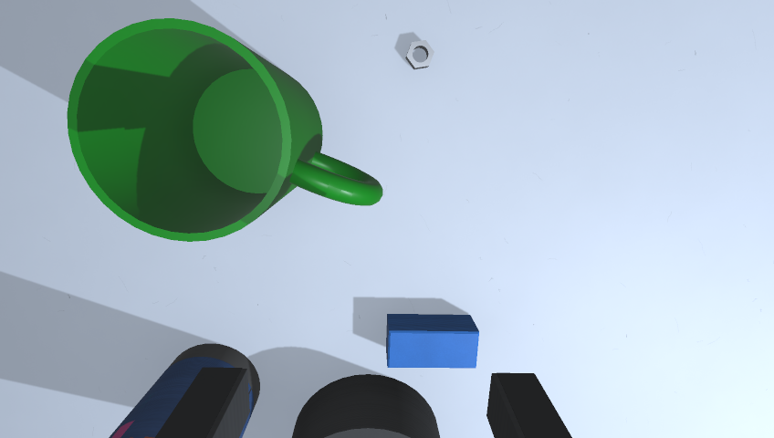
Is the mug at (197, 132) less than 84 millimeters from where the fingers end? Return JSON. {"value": false}
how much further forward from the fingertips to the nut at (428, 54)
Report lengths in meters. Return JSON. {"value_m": 0.13}
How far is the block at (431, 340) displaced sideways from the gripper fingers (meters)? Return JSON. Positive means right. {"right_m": 0.03}
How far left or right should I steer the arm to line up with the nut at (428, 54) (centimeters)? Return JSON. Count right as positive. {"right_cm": 3}
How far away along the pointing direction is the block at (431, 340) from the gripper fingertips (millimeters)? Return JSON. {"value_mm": 109}
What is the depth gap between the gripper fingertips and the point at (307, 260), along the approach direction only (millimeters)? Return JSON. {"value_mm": 133}
